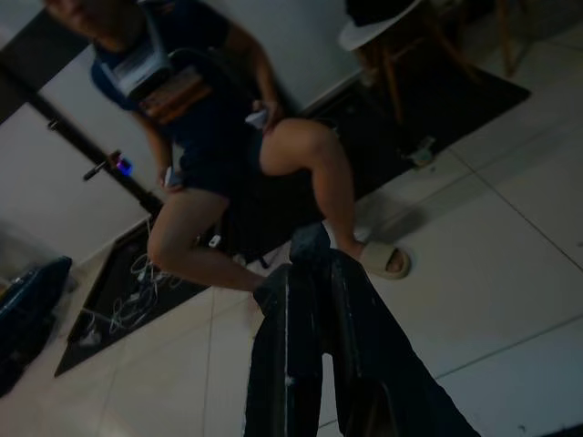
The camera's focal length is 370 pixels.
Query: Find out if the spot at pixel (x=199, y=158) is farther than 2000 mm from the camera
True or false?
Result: False.
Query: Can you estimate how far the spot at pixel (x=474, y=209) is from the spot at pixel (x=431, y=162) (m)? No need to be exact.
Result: It comes to 0.29 m.
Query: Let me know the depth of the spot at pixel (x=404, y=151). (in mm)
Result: Estimated at 1274 mm.
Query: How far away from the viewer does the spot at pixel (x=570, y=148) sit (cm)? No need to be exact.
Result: Roughly 102 cm.
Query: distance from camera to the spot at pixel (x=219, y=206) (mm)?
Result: Estimated at 1150 mm.
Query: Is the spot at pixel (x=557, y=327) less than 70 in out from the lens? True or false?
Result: True.
